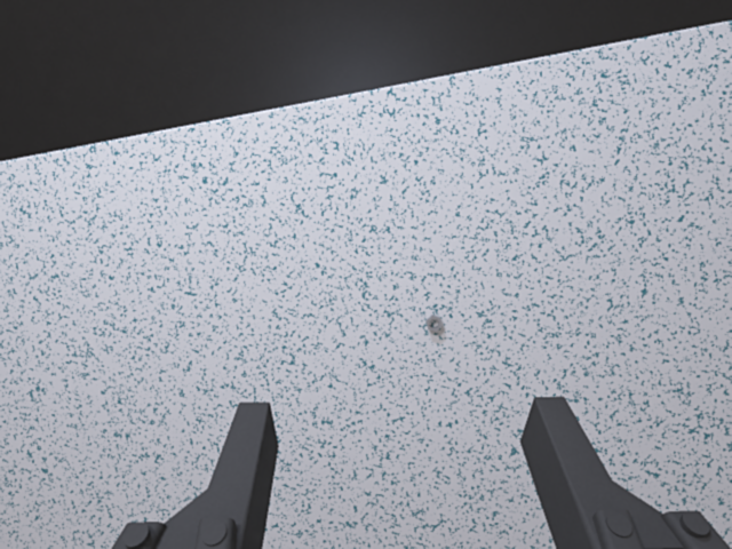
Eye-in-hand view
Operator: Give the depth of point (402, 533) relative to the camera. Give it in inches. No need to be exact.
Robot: Maybe 16 in.
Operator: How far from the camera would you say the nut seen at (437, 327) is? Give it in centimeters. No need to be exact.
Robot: That's 39 cm.
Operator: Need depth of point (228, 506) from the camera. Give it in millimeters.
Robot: About 94 mm from the camera.
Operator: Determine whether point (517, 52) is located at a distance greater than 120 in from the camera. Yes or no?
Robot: no
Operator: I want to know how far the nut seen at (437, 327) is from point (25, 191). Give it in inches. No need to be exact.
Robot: That's roughly 16 in.
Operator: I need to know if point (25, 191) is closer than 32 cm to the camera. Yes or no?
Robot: no
